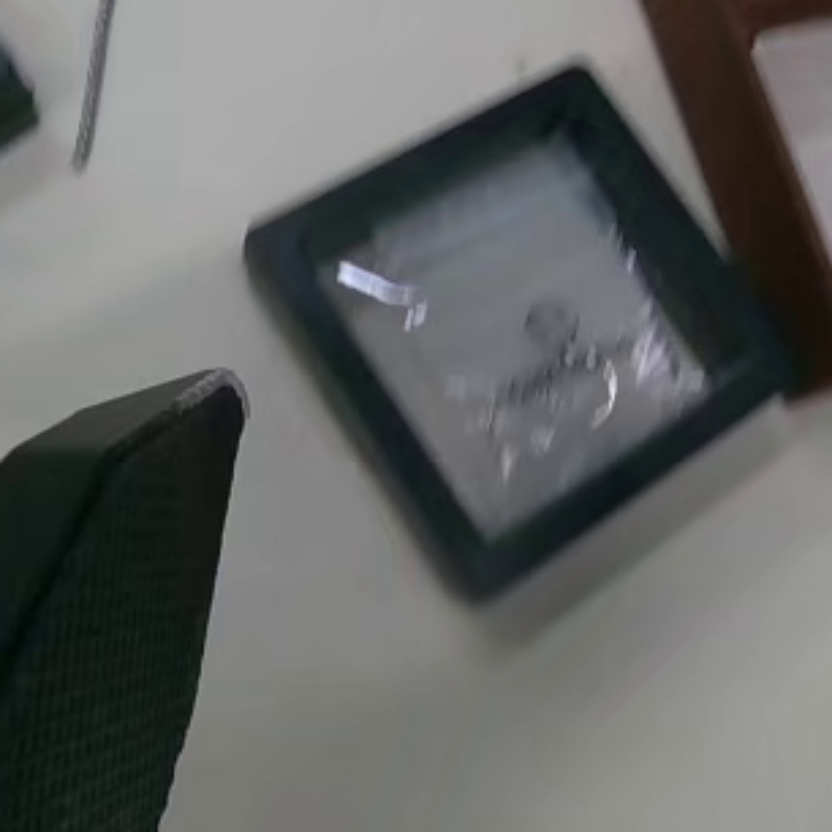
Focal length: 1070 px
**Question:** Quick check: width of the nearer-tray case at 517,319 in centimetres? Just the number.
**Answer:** 7.0

